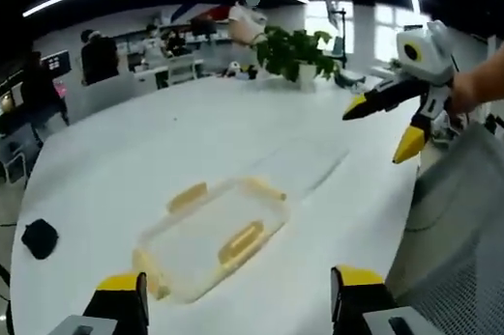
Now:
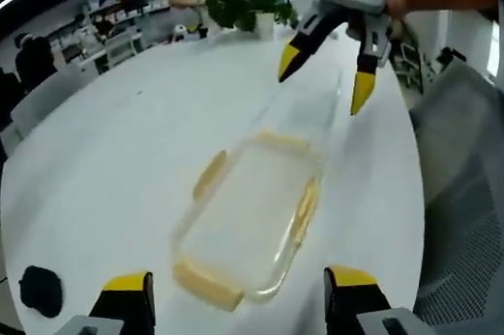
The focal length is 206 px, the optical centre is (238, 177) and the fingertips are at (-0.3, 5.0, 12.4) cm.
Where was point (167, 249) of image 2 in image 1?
[136, 240]
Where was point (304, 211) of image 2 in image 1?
[240, 246]
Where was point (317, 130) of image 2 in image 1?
[299, 188]
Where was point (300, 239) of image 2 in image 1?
[232, 267]
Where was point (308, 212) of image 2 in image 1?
[246, 249]
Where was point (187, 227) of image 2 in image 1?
[157, 230]
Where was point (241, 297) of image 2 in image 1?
[167, 293]
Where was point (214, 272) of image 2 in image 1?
[158, 268]
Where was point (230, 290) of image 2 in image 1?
[161, 283]
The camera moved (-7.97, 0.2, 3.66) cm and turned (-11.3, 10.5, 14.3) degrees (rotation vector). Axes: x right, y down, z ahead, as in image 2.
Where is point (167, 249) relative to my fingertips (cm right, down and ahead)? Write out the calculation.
Match in image 1: (136, 240)
Lens distortion: too large to triangulate
Depth by eye ≈ 18.4 cm
Right of the camera ≈ -6.9 cm
Down from the camera ≈ 7.0 cm
From the fingertips = (right, down, depth) − fingertips = (-6.9, 7.0, 18.4) − (-0.3, 5.0, 12.4) = (-6.6, 2.0, 6.0) cm
Between the fingers? no
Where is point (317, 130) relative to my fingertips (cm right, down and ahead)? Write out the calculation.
Match in image 1: (299, 188)
Lens distortion: small
With the camera's turn undone = (299, 188) rotated by (11.3, -10.5, -14.3) degrees = (256, 137)
Shift in x = 256 − 317 = -61 px
Pixels from centre = 256 − 238 = 18 px
Depth = (focal length × move right − pixels from centre × move ahead) / shift = (206 × (-7.97) − 18 × 3.66) / (-61) = (-1641.82 − 65.88) / (-61) = -1707.7 / (-61) = 28.0 cm
Right of the camera ≈ 11.6 cm
Down from the camera ≈ -6.9 cm
From the fingertips = (right, down, depth) − fingertips = (11.6, -6.9, 28.0) − (-0.3, 5.0, 12.4) = (11.9, -11.9, 15.6) cm
Between the fingers? no
